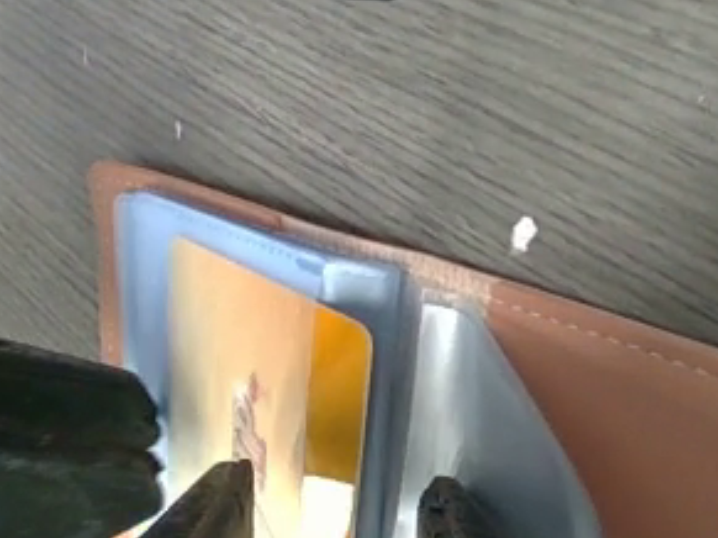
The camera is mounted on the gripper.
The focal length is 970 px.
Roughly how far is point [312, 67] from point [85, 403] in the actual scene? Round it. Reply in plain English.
As the crow flies, point [312, 67] to point [85, 403] is 0.07 m.
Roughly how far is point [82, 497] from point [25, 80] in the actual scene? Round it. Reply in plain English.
As the crow flies, point [82, 497] to point [25, 80] is 0.11 m.
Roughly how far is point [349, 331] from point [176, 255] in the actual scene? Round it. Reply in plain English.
As the crow flies, point [349, 331] to point [176, 255] is 0.05 m.
